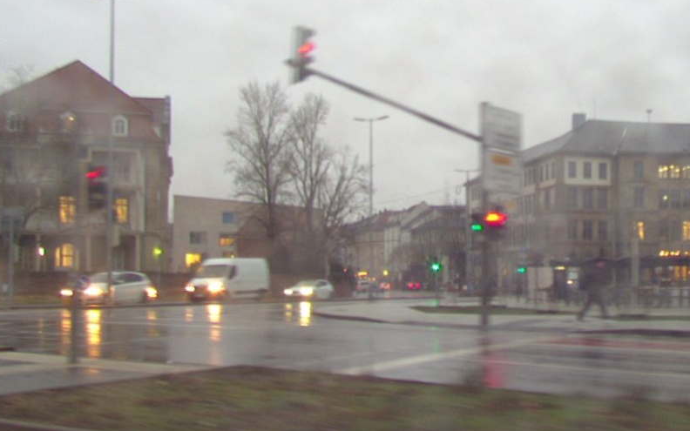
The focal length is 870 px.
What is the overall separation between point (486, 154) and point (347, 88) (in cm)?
585

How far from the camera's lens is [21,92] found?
7588 centimetres

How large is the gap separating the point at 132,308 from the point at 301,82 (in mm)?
19963

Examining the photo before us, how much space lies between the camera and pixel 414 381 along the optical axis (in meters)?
10.9

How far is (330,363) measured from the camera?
1421 centimetres

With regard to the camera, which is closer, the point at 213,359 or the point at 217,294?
the point at 213,359

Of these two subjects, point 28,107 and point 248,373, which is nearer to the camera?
point 248,373

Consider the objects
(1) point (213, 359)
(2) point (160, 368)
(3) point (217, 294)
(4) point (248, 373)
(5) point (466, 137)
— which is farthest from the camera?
(3) point (217, 294)

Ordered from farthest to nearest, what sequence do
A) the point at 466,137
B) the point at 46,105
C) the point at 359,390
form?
the point at 46,105 > the point at 466,137 > the point at 359,390

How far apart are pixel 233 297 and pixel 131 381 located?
3565 cm

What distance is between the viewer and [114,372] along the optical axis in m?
13.3

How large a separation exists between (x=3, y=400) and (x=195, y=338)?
10201mm

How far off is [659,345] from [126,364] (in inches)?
383

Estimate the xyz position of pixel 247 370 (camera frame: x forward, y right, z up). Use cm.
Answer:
(1219, -131, -209)

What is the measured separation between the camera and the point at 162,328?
23.8 meters

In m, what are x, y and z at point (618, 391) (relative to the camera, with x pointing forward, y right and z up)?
(10.45, 3.41, -2.13)

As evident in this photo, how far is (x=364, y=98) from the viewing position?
20.5m

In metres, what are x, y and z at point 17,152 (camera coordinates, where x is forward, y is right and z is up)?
(76.69, -27.15, 4.98)

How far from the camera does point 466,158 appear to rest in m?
24.3

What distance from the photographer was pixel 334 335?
20003mm

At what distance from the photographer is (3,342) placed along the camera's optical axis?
2006 cm

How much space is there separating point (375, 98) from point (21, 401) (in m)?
12.3

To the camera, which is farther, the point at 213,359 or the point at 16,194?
the point at 16,194
